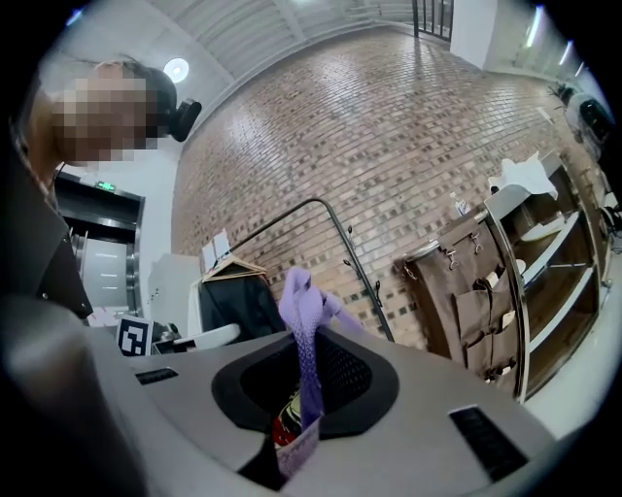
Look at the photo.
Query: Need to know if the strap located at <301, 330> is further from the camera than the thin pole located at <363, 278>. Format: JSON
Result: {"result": false}
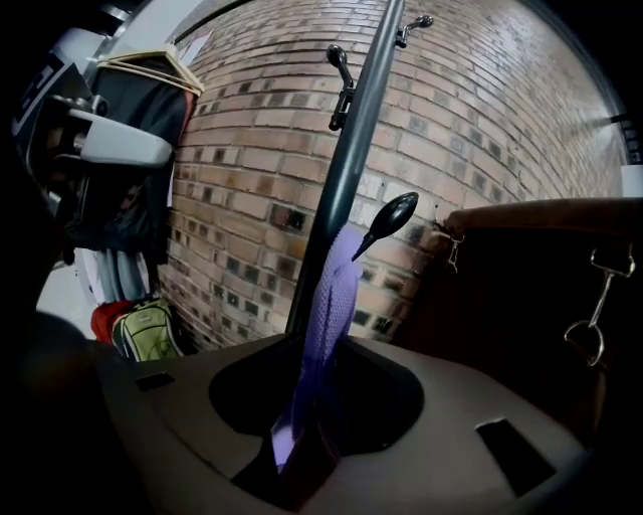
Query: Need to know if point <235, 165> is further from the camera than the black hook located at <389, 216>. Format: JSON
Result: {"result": true}
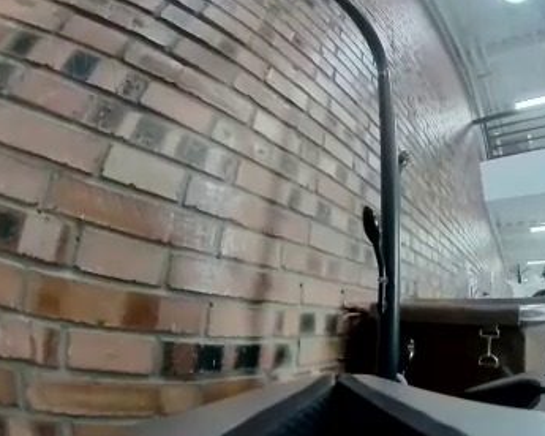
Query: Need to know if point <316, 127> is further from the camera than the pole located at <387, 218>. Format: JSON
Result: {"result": true}
